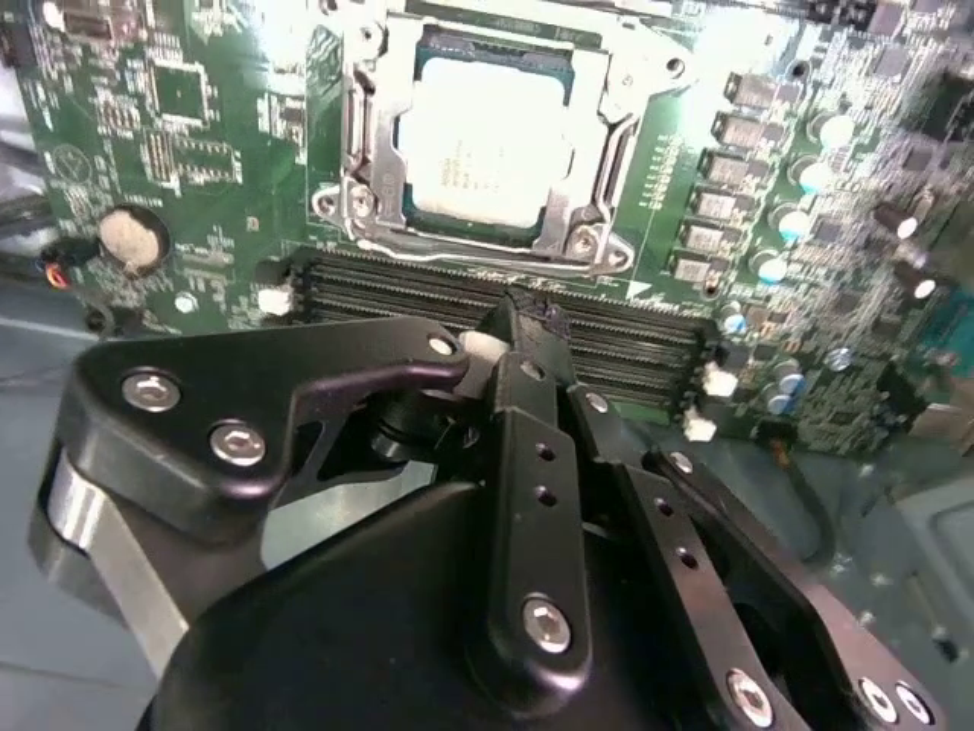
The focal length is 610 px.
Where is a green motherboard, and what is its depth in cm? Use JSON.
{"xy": [796, 160], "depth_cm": 16.9}
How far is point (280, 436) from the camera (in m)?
0.073
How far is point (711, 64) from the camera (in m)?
0.159
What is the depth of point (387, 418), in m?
0.105
